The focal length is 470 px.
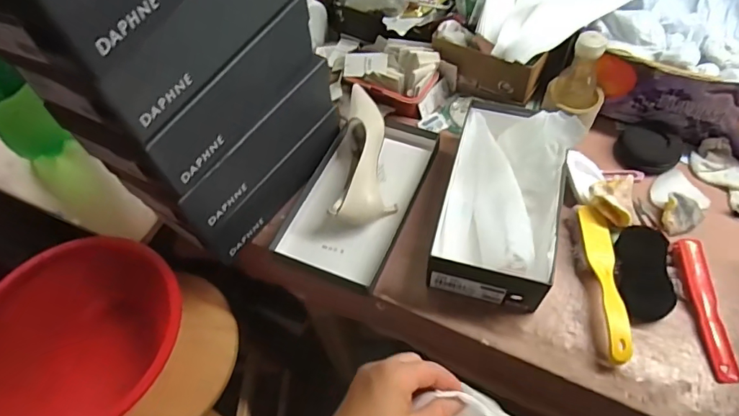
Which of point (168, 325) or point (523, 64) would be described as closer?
point (168, 325)

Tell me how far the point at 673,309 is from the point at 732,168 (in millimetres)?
267

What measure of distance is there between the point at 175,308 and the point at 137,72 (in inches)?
14.18

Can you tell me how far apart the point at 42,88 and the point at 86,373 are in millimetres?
387

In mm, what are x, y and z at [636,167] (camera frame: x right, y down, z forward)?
(436, -66, 766)

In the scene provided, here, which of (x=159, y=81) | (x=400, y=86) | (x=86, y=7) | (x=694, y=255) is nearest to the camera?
(x=86, y=7)

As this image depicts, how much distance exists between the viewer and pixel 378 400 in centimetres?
32.8

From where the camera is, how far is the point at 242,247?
71.8cm

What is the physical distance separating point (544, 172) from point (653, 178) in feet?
0.669

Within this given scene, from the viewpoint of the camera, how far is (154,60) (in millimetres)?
445

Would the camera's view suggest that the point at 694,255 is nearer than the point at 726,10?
Yes

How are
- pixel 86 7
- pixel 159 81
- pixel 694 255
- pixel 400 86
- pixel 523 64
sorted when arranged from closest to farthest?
1. pixel 86 7
2. pixel 159 81
3. pixel 694 255
4. pixel 523 64
5. pixel 400 86

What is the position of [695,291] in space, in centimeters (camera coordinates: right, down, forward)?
(43.7, 11.3, 63.0)

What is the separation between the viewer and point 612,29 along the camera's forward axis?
74.1 cm

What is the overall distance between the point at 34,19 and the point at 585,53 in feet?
2.169

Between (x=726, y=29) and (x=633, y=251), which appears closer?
(x=633, y=251)

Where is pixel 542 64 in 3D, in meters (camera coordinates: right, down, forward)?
(0.290, -0.240, 0.785)

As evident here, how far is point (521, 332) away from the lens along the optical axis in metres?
0.632

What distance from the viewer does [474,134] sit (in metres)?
0.756

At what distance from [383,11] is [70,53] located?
583 millimetres

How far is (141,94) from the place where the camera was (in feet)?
1.476

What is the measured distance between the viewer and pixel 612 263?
2.099 ft

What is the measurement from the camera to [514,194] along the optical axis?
2.084 feet
